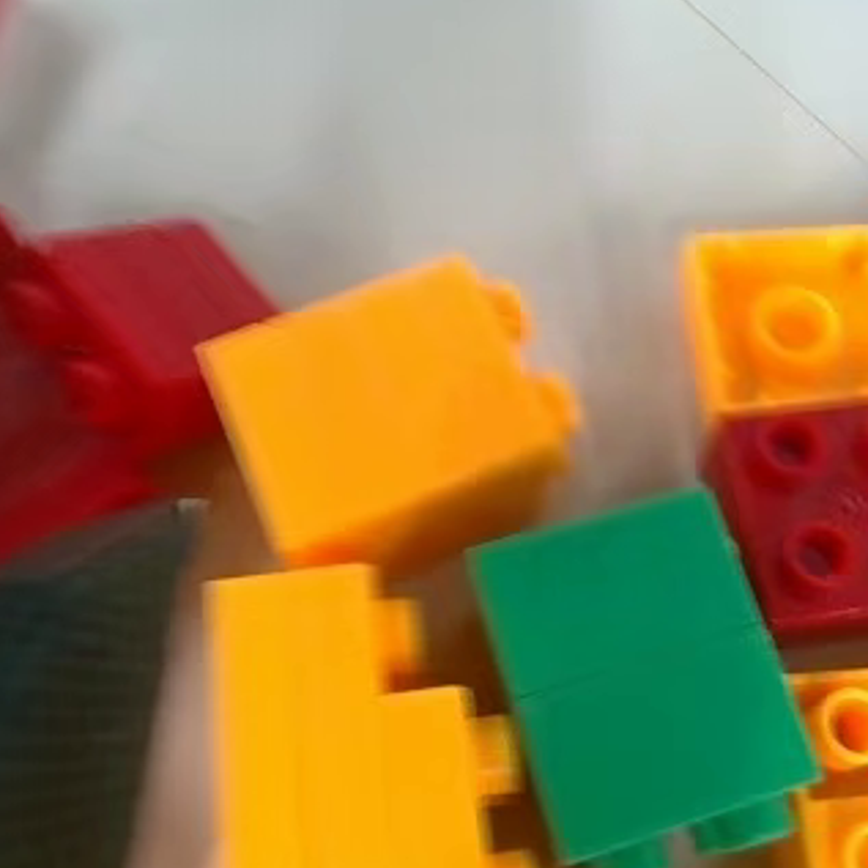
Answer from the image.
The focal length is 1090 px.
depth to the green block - 123 millimeters.
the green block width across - 31 millimeters.
